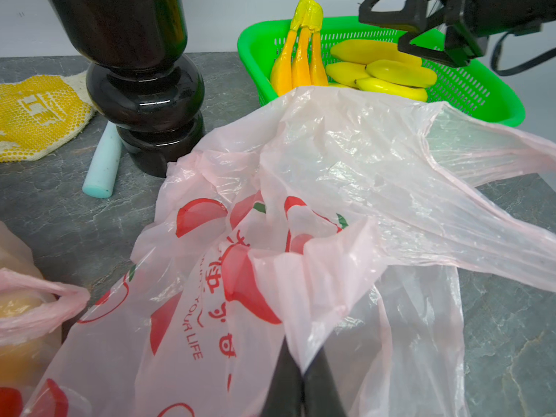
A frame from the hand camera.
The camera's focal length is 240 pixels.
What's the depth to the pink plastic bag at x=358, y=160? [centimeters] Leave out the unit.
=> 14.6
How far is the spot at pixel x=398, y=141 to the pink plastic bag at x=358, y=160? [centimeters] Leave out the unit.
=> 2.6
Which lies at a shorter distance from the camera: the spot at pixel x=81, y=89 or the spot at pixel x=82, y=13?
=> spot at pixel x=82, y=13
